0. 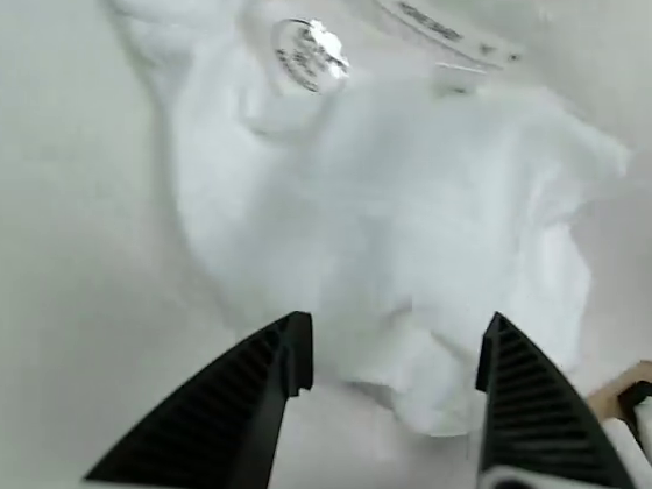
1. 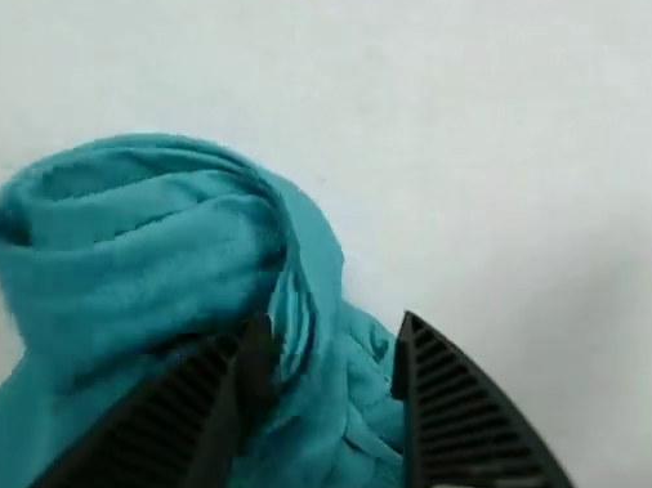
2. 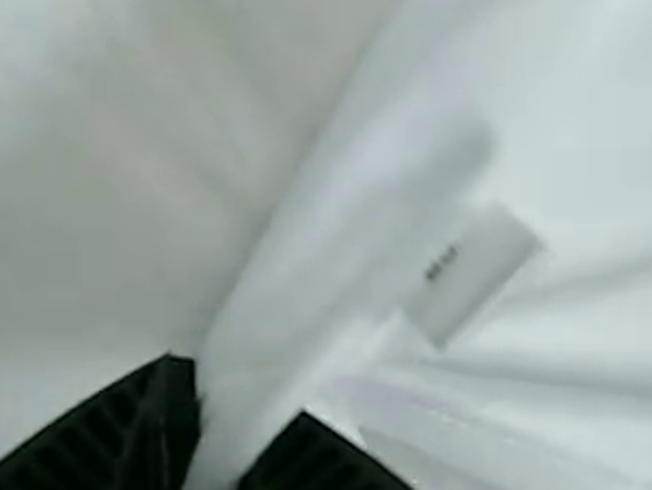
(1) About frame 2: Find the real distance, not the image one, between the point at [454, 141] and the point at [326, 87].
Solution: approximately 27mm
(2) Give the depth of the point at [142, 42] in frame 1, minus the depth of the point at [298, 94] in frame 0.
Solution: -94mm
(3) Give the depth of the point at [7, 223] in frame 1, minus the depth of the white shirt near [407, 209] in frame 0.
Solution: -108mm
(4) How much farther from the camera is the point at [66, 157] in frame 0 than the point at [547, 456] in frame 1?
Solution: 161mm
